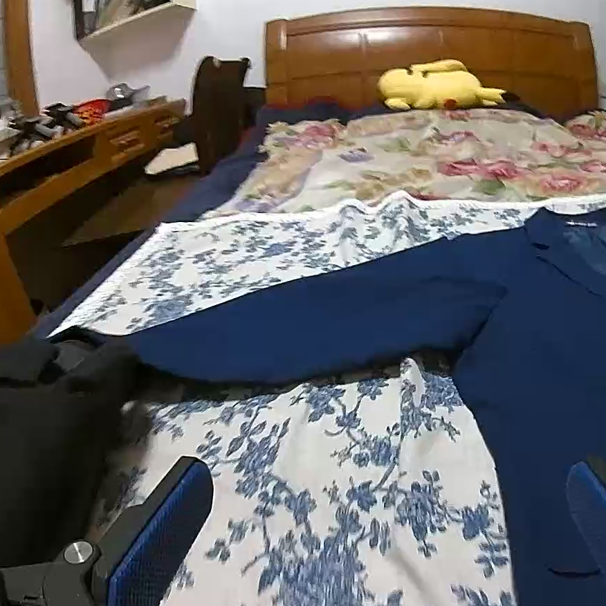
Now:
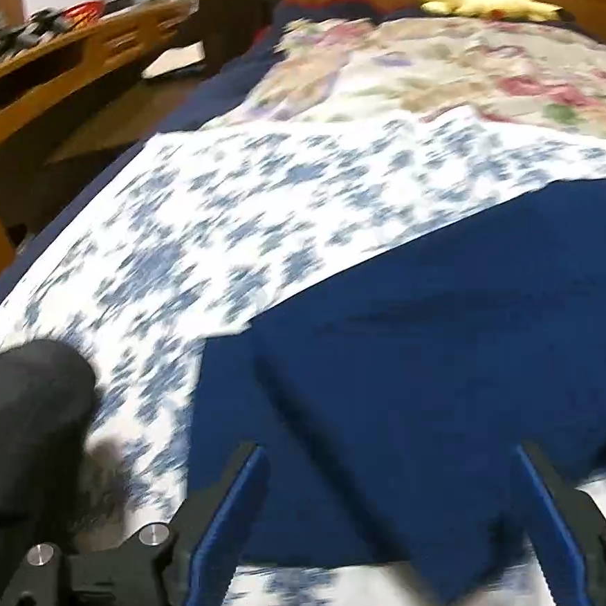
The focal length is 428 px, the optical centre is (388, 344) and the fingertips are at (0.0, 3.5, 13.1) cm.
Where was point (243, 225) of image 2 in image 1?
[233, 283]
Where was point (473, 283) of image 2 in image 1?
[380, 300]
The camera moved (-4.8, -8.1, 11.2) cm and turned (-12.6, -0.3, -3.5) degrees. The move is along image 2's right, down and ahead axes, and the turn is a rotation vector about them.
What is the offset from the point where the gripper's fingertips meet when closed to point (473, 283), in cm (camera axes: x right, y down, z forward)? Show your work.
Same point in image 1: (380, 300)
Lens distortion: small
Without the rotation = (380, 300) rotated by (12.6, 0.3, 3.5) degrees = (388, 201)
Parallax in x = 388 - 473 = -85 px
Pixels from centre = 388 - 388 = 0 px
Depth = (focal length · move right - pixels from centre · move ahead) / parallax = (428 · (-4.8) - 0 · 11.2) / (-85) = (-2054.4 - 0) / (-85) = -2054.4 / (-85) = 24.2 cm
Right of the camera = (x - centre x) · depth / focal length = (473 - 388) · 24.2 / 428 = 4.8 cm
Down from the camera = (y - centre y) · depth / focal length = (283 - 344) · 24.2 / 428 = -3.4 cm
Offset = (right, down, depth) - fingertips = (4.8, -3.4, 24.2) - (0.0, 3.5, 13.1) = (4.8, -6.9, 11.1) cm
Would closing now pinch that exact spot? no
